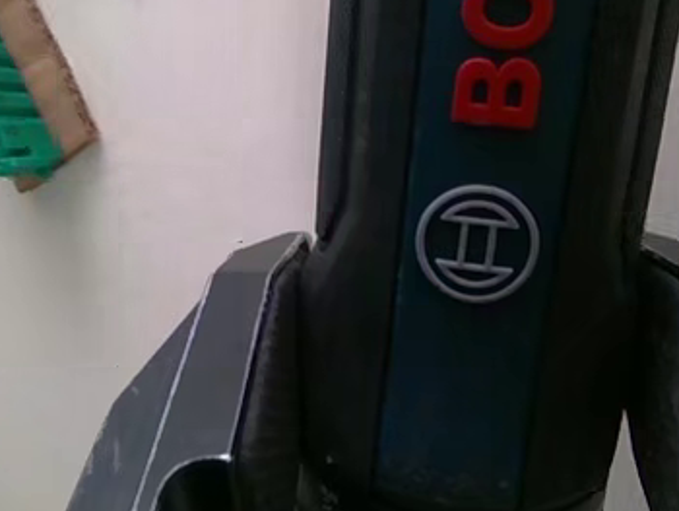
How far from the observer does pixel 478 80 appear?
68 mm

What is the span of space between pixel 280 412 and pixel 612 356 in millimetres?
34

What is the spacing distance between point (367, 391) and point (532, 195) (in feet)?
0.086

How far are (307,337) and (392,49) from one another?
0.032 meters

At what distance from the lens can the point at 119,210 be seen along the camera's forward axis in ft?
0.511

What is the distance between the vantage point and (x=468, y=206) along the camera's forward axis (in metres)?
0.071

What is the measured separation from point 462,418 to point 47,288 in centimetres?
11.9

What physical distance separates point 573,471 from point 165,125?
10.1cm

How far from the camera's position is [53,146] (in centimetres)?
15.9

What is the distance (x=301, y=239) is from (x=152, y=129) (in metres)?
0.069

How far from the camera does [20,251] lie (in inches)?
6.69

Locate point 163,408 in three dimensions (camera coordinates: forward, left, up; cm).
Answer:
(6.6, 1.5, -1.3)

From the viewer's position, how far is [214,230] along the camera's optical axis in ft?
0.482

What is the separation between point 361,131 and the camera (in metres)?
0.073

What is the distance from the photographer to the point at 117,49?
0.486 ft

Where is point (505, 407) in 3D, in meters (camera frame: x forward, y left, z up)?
(0.077, -0.017, -0.015)

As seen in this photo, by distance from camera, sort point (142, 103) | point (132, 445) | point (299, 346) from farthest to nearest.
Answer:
point (142, 103) > point (299, 346) > point (132, 445)

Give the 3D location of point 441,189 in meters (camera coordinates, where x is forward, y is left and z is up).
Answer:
(0.071, -0.010, 0.006)

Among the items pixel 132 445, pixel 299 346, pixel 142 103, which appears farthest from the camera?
pixel 142 103

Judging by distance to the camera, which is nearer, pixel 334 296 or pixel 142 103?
pixel 334 296

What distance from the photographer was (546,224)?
71mm
